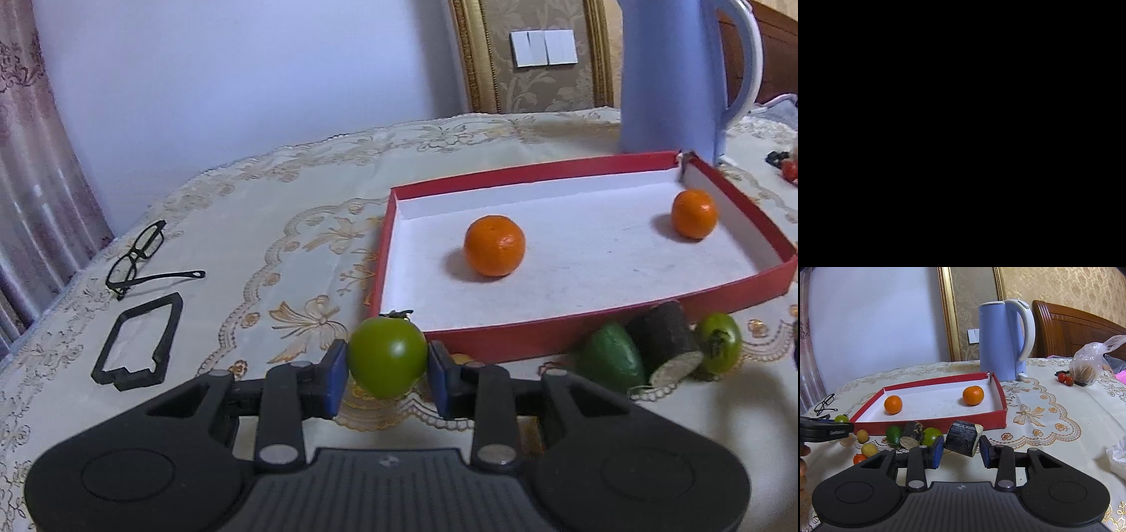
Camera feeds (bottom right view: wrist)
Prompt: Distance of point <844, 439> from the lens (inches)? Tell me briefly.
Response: The camera sees point <844, 439> at a depth of 10.2in.

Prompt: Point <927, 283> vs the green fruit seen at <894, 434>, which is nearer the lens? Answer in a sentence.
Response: When point <927, 283> and the green fruit seen at <894, 434> are compared by distance to the camera, the closer is the green fruit seen at <894, 434>.

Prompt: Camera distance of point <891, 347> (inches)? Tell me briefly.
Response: The distance between the lens and point <891, 347> is 37.6in.

